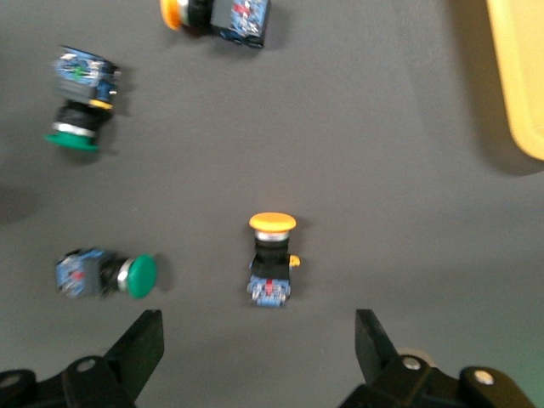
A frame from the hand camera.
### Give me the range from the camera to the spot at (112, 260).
11.8 inches

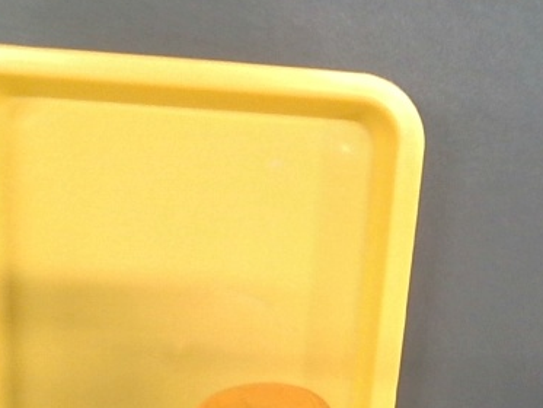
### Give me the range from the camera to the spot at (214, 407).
5.7 inches

